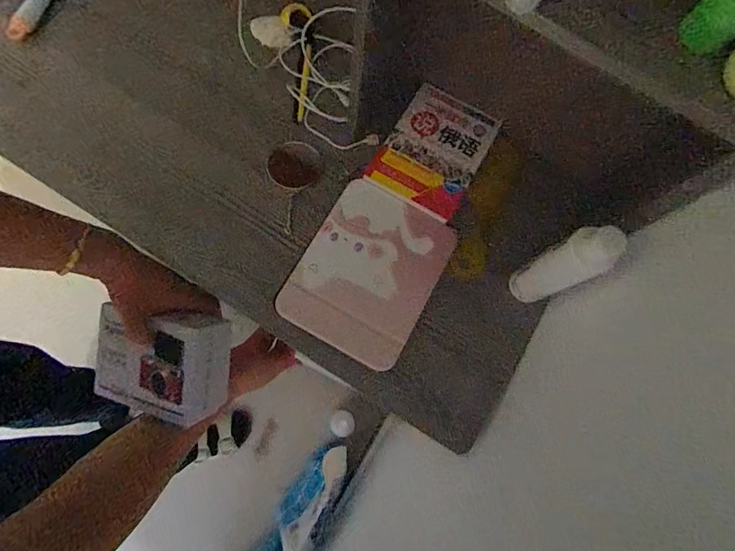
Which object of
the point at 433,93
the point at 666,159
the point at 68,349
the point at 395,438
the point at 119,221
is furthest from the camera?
the point at 395,438

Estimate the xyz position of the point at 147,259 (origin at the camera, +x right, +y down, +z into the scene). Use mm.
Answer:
(-252, -19, 482)

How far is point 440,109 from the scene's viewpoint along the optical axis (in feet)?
1.83

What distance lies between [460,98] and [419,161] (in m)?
0.11

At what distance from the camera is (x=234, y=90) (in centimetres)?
56.0

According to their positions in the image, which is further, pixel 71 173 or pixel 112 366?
pixel 71 173

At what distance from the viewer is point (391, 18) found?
56.5 cm

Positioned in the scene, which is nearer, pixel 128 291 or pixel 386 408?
pixel 128 291

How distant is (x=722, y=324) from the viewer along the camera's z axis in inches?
14.95

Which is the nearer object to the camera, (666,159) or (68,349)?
(666,159)

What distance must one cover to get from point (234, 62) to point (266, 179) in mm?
181

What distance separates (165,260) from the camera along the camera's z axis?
48.7 cm

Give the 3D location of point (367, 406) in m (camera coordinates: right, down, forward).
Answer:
(0.001, 0.343, 1.093)

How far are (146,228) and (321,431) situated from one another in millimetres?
708

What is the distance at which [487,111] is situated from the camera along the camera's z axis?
0.56 meters

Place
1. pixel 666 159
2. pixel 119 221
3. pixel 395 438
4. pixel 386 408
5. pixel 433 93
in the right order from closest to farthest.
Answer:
pixel 666 159 → pixel 119 221 → pixel 433 93 → pixel 395 438 → pixel 386 408

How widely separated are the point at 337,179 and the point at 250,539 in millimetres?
829

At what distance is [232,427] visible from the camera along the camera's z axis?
3.415 ft

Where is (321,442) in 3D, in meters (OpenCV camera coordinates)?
(-0.111, 0.400, 1.005)

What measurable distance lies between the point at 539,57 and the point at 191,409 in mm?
598

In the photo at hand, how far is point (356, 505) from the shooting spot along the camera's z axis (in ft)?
2.87

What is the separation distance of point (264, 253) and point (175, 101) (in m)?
0.25

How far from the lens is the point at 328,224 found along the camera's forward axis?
1.666 feet
